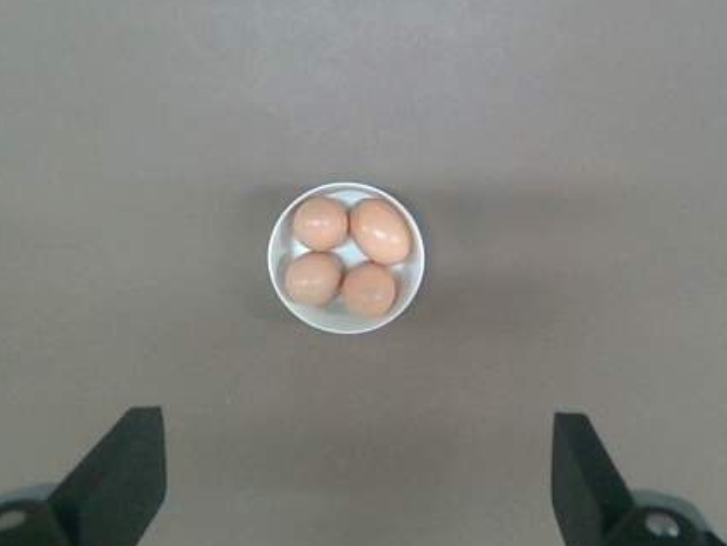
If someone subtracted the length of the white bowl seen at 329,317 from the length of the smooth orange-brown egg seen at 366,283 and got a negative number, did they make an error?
no
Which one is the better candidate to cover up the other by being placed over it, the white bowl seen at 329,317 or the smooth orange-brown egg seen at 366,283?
the white bowl
